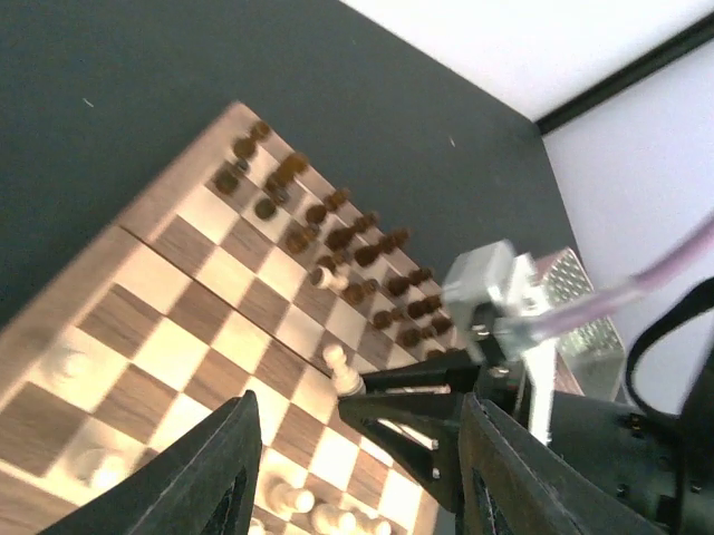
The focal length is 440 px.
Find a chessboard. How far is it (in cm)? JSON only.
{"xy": [192, 307], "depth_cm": 25.1}
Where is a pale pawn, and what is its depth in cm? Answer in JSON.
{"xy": [328, 518], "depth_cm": 24.8}
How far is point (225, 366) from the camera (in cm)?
25.3
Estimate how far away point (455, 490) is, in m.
0.208
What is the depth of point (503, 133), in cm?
70.4
